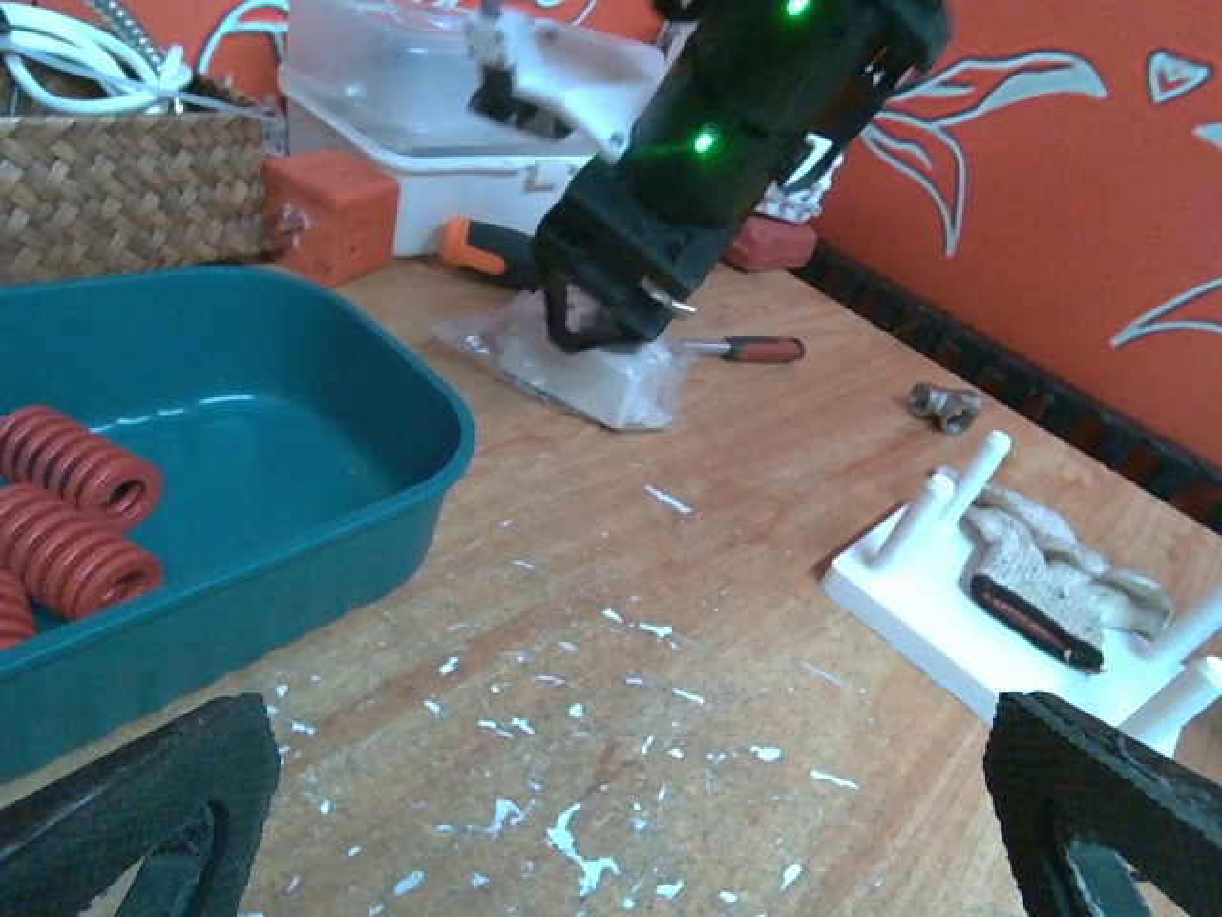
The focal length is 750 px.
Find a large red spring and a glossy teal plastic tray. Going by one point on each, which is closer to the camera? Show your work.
Large red spring: at (73, 564), depth ≈ 22.7 cm
Glossy teal plastic tray: at (312, 447), depth ≈ 33.4 cm
Compare the depths: 22.7 < 33.4
Closer to the camera: large red spring
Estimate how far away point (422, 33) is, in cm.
44.7
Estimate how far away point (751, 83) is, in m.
0.249
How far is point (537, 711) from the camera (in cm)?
26.8
